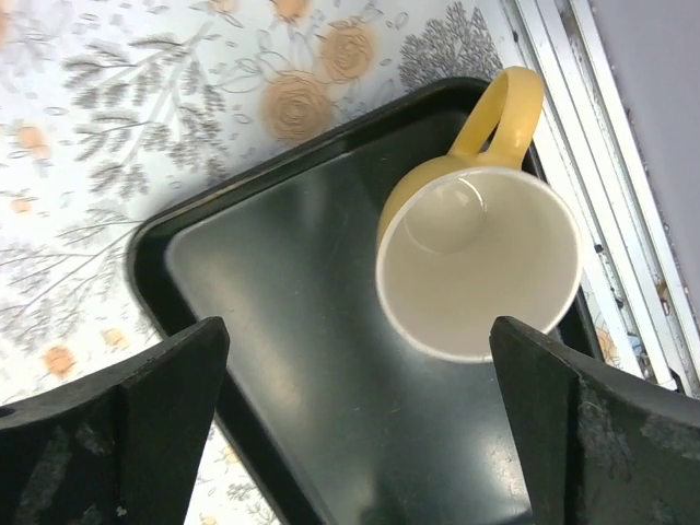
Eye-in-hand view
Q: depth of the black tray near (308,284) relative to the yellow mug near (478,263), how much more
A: Roughly 2.0 in farther from the camera.
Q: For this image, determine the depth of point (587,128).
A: 11.5 in, roughly.
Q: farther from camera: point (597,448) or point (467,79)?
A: Farther: point (467,79)
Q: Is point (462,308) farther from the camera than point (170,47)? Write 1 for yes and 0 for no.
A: 0
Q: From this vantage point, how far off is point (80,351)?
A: The depth is 12.6 in.
